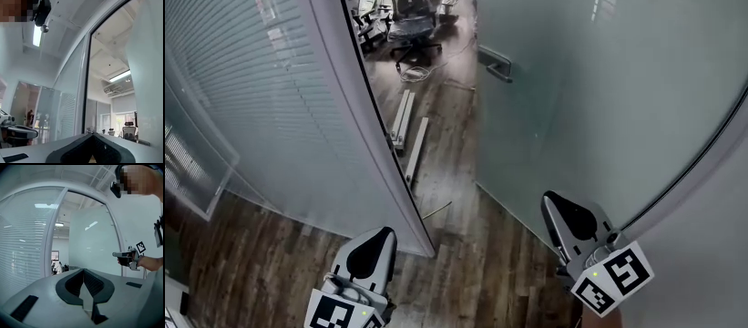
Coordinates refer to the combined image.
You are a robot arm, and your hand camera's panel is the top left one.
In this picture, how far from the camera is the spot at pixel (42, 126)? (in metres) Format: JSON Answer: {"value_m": 1.94}
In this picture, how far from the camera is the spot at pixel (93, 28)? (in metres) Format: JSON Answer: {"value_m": 0.89}
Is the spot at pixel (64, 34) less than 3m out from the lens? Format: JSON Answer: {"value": true}
